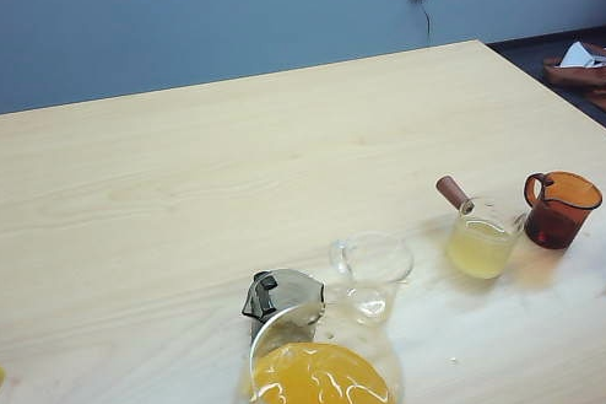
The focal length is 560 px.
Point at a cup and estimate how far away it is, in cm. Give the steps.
Position in the image: (564, 200)
Edge pixels: (563, 172), (563, 248)
Apparent size = 248 − 172 = 76 px
True size ≈ 7.9 cm
Depth = focal length × true size / apparent size = 560 × 7.9 / 76 = 58.2 cm
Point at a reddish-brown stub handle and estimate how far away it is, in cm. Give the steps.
Position in the image: (448, 186)
Edge pixels: (440, 179), (464, 202)
Apparent size = √((464 − 440)² + (202 − 179)²) = 33 px
True size ≈ 3.6 cm
Depth = focal length × true size / apparent size = 560 × 3.6 / 33 = 61.1 cm
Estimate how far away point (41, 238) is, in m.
0.53
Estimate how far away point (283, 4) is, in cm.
204.1
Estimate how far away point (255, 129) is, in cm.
70.0
